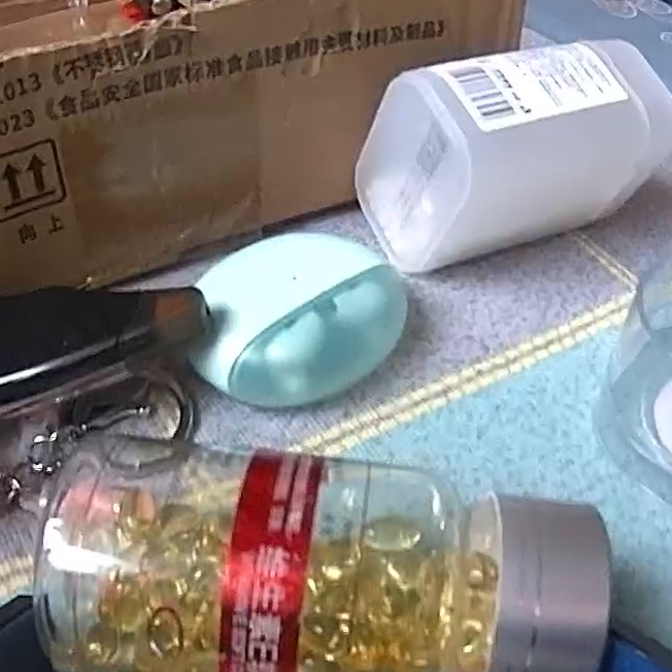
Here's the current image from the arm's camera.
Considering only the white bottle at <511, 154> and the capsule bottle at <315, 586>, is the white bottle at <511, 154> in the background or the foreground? the background
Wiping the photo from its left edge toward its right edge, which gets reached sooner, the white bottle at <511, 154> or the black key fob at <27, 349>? the black key fob
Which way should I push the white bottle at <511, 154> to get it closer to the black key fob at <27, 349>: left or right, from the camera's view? left
